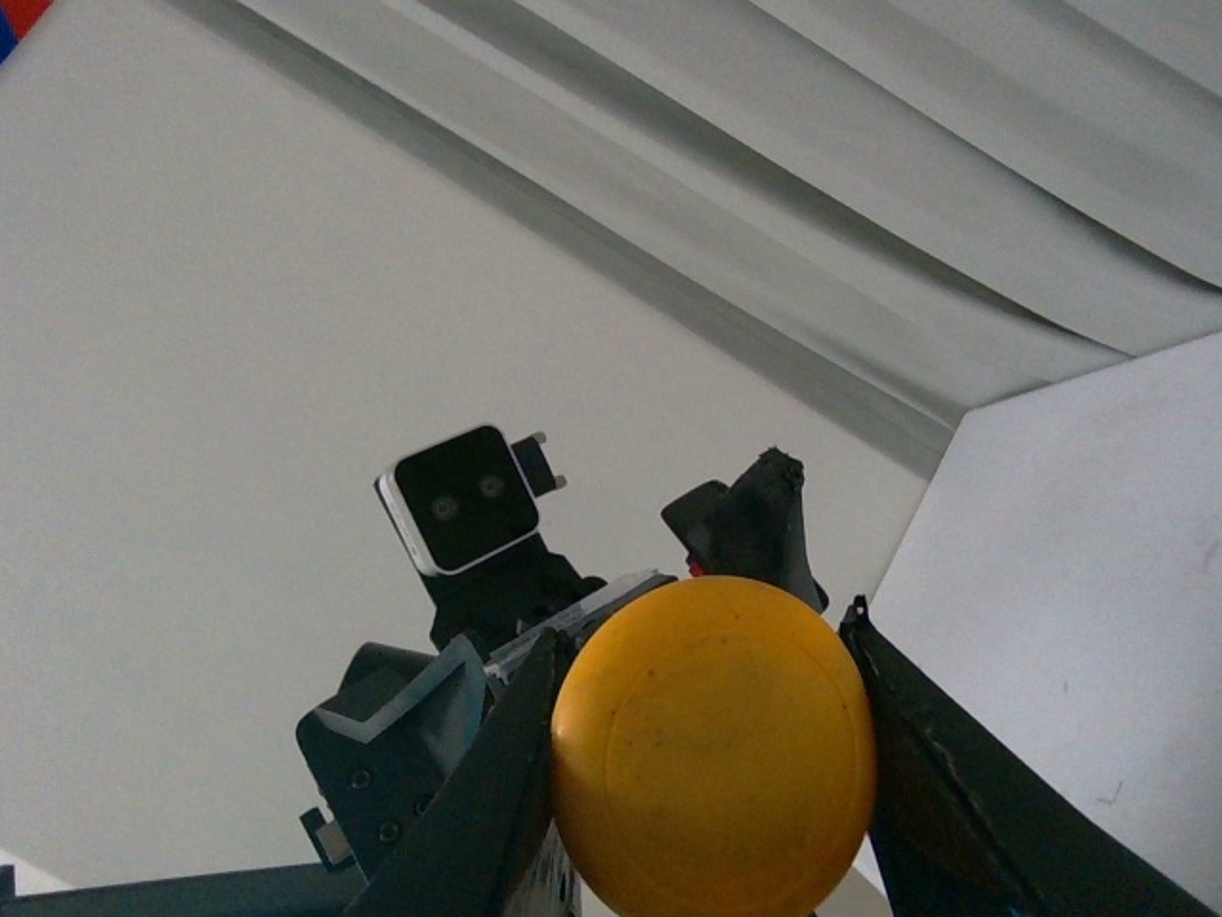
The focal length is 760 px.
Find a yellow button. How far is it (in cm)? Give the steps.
Position in the image: (709, 746)
Edge pixels: (552, 746), (873, 746)
Span in the image = 873 - 552 = 321 px
Physical span: about 3.4 cm
Distance from the camera = focal length * physical span / span in the image = 760 * 3.4 / 321 = 8.0 cm
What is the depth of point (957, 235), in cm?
58.8
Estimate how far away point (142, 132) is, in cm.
82.6
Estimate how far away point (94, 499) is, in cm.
80.9
